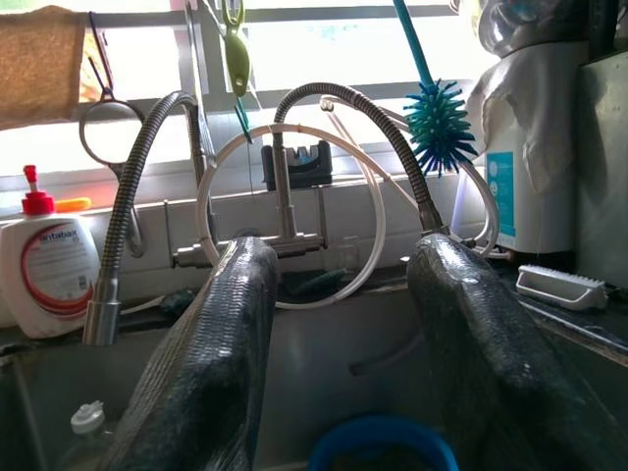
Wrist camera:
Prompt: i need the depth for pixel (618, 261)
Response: 35.9cm

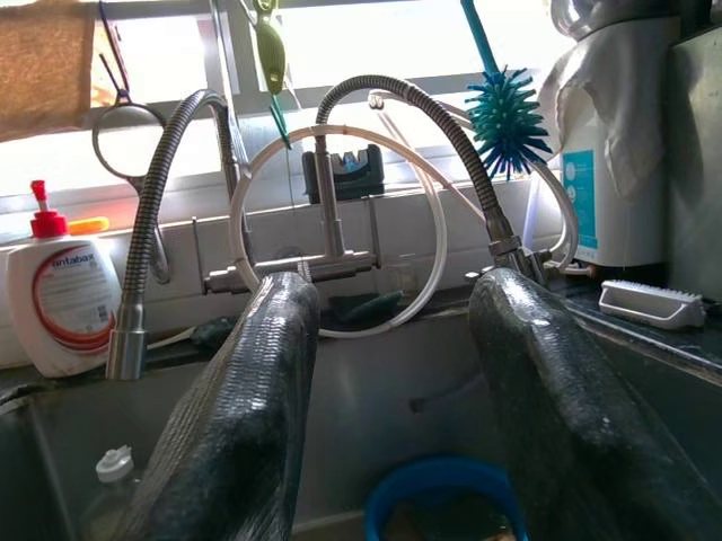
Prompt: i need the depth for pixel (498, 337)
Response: 8.4cm

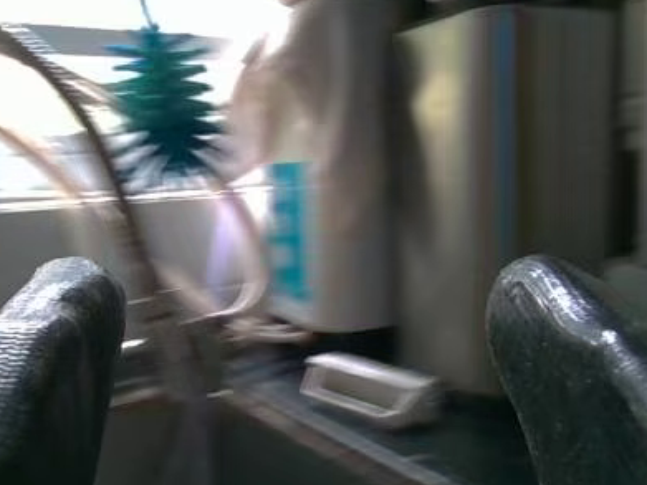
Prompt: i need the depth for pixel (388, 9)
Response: 43.4cm

